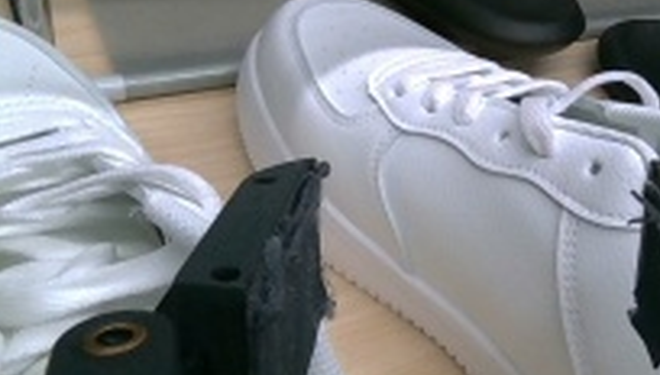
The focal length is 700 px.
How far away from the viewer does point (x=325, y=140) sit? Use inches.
9.6
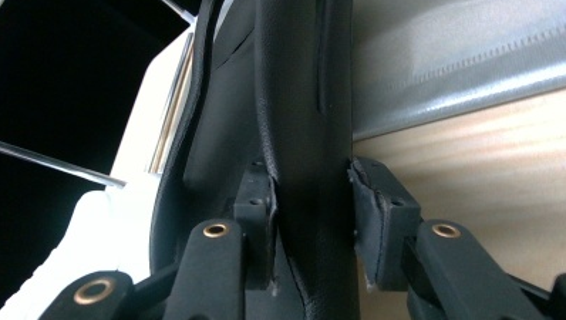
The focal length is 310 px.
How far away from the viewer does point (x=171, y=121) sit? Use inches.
15.1
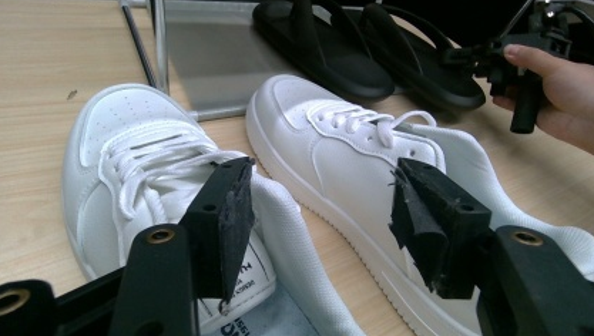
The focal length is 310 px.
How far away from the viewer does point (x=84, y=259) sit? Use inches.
6.5
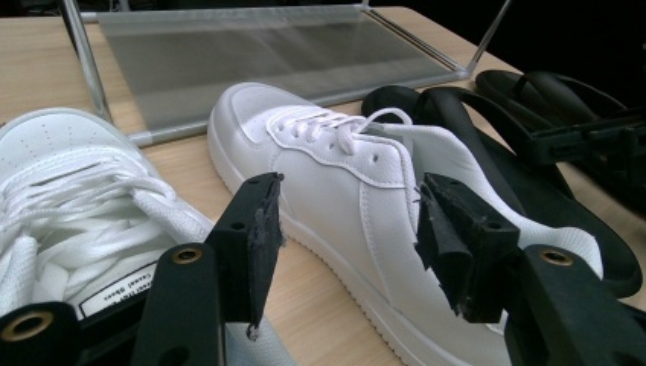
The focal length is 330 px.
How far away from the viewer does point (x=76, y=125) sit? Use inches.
8.0
